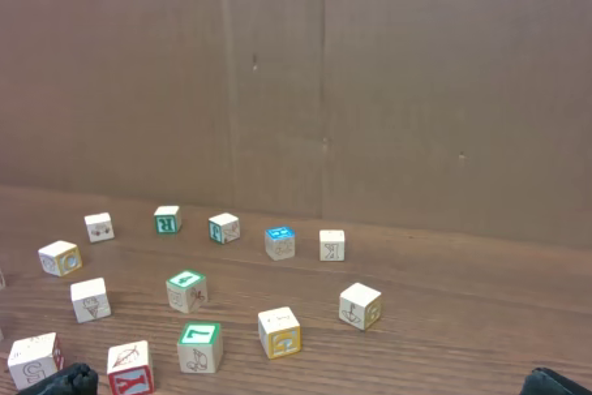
Q1. From the camera's view, to reach the white cube at [359, 308], which way must the pale cube at [200, 340] travel horizontally?
A1. right

Q2. If the robot picked up the white cube at [359, 308], which way would it have to carry it in the image to reach the red-edged block at [131, 380], down or up?
A2. down

Q3. Across the image, toward the white cube at [359, 308], which way does the red-edged block at [131, 380] need to go? Left or right?
A3. right

